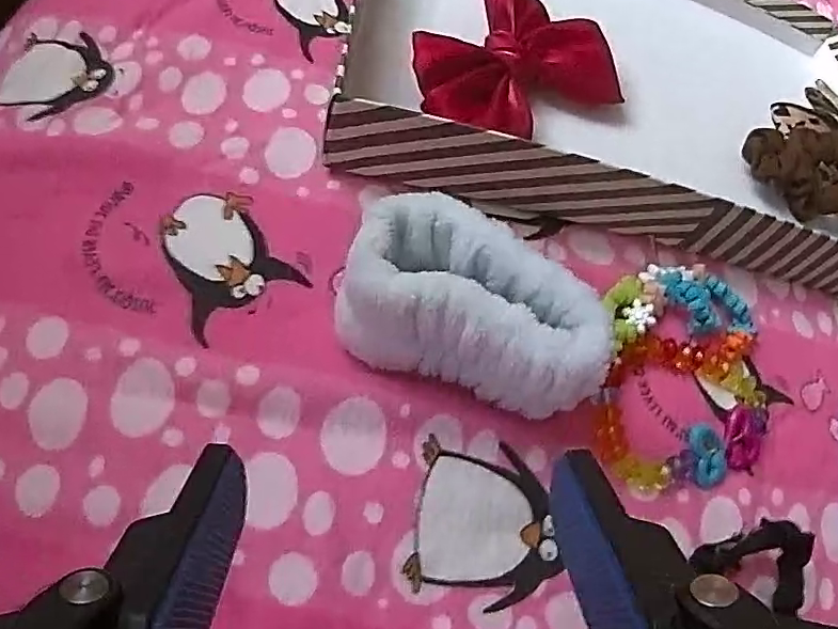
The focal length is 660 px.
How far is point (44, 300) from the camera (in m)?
0.185
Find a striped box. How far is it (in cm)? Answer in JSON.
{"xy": [507, 174], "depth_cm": 22.6}
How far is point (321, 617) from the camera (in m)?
0.162
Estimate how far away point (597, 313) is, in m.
0.172
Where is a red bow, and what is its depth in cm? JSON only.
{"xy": [465, 82], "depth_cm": 24.9}
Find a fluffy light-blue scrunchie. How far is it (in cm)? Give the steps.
Location: (442, 295)
Opposite edges: (348, 261), (611, 346)
Apparent size = sqrt((611 - 348)^2 + (346 - 261)^2) = 276 px
Physical size: about 7.3 cm
Distance = focal length * physical size / apparent size = 660 * 7.3 / 276 = 17.5 cm
